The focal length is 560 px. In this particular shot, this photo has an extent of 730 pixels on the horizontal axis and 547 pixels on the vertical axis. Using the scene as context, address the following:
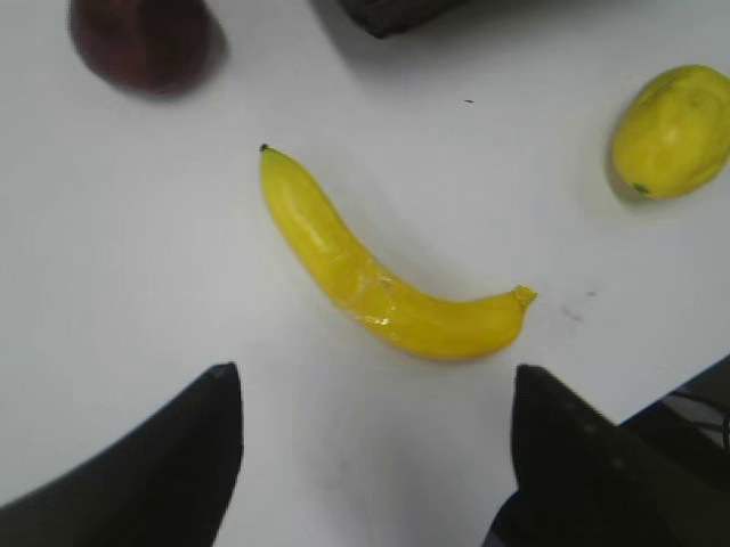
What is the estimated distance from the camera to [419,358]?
331 millimetres

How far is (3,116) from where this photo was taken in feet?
1.09

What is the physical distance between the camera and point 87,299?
0.32m

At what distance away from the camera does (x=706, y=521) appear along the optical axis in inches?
2.59

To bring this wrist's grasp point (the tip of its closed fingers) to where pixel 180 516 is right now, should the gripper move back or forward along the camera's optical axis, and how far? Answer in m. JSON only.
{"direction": "back", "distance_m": 0.033}

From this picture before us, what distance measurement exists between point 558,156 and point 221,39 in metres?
0.23

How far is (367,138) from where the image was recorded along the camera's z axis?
353 mm

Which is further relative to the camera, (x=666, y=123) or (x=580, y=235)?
(x=580, y=235)

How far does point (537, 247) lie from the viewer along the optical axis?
35.1 cm

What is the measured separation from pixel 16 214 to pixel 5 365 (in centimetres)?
8.4

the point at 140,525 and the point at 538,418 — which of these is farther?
the point at 538,418

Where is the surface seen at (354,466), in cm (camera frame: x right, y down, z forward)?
(-0.6, 11.9, 31.6)

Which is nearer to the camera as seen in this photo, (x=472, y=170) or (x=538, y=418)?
(x=538, y=418)

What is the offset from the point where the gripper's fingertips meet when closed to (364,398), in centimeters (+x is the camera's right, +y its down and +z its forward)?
(-0.3, 5.1, 20.3)

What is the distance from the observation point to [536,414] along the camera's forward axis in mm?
104

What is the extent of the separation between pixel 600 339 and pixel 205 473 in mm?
301

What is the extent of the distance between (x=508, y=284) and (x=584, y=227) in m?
0.06

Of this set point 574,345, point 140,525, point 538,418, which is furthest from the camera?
point 574,345

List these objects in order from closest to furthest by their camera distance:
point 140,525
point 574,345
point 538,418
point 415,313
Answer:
1. point 140,525
2. point 538,418
3. point 415,313
4. point 574,345

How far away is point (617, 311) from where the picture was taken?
0.35 metres

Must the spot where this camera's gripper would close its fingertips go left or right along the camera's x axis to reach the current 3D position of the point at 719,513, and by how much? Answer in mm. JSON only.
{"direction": "right", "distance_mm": 41}

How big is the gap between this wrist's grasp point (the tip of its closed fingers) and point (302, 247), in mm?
181

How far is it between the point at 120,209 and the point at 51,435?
0.13 metres

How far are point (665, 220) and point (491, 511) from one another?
21.1 cm

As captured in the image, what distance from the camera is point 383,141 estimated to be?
35.3 centimetres

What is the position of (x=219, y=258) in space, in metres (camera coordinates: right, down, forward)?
(-0.085, 0.002, 0.329)

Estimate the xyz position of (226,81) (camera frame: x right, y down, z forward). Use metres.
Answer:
(-0.086, -0.108, 0.350)
